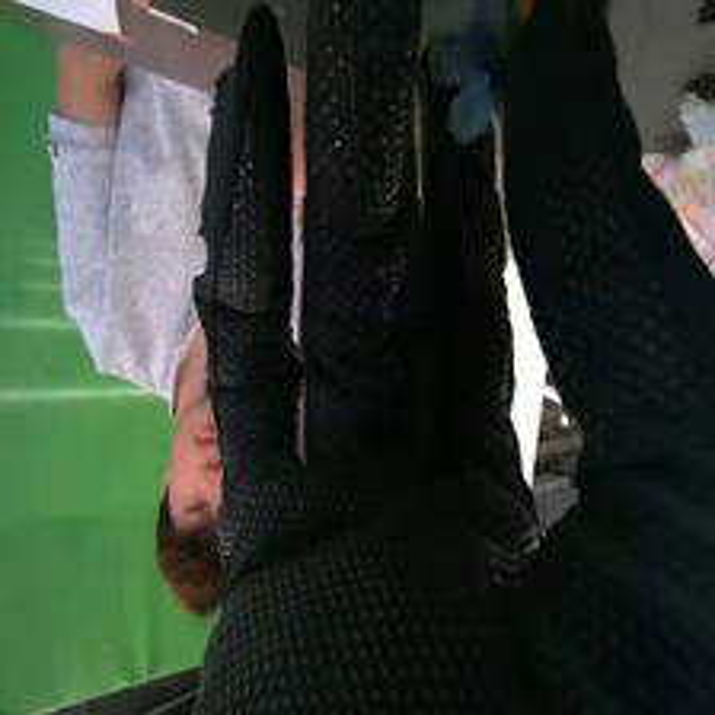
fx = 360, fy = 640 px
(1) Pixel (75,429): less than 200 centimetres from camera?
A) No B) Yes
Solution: B
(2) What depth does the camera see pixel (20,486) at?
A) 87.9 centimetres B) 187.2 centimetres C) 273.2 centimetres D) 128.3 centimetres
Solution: A
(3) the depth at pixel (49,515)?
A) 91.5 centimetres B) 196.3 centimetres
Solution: A
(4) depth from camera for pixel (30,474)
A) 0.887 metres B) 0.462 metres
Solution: A
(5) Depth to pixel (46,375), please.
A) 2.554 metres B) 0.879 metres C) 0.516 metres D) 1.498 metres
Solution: B
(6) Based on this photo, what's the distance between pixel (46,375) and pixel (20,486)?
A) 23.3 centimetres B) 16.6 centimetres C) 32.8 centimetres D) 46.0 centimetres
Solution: B
